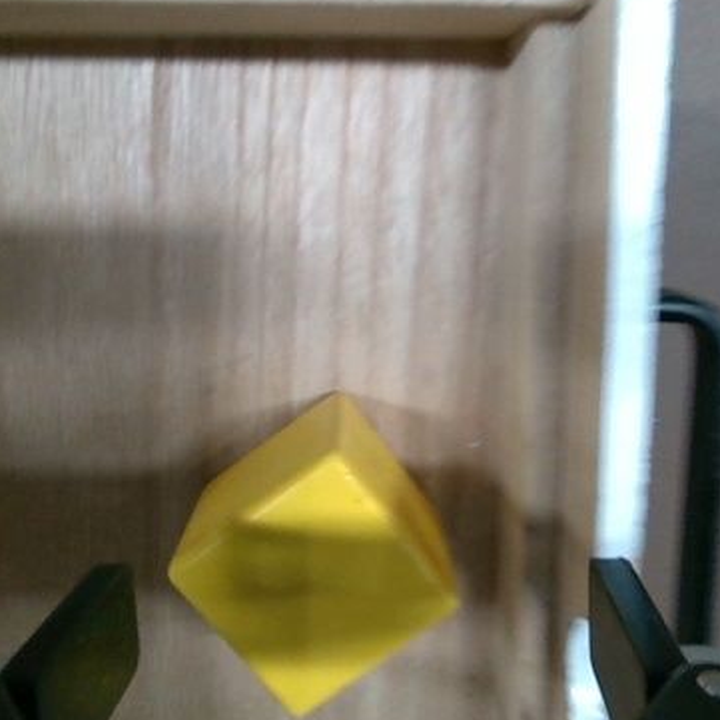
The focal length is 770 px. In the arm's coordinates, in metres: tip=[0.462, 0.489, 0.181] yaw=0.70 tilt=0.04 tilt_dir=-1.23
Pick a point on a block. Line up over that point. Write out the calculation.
Block: at (314, 563)
Where the gripper would land: (366, 550)
Error right in the picture ≈ -0.012 m
Error up in the picture ≈ -0.003 m
Picture right, in the arm's axes = (cos(yaw), sin(yaw)) = (cos(0.70), sin(0.70)) = (0.765, 0.644)
Picture up, in the arm's axes = (-sin(yaw), cos(yaw)) = (-0.644, 0.765)
Move = error right · picture right + error up · picture up = -0.012 · (0.765, 0.644) + (-0.003) · (-0.644, 0.765) = (-0.007, -0.010) m
Target = tip + move = (0.462, 0.489) + (-0.007, -0.010) = (0.455, 0.479) m
Length of the move = √((-0.007)² + (-0.010)²) = 0.012 m
Lined up before the move (within 0.02 m)? 0.012 < 0.02, so yes
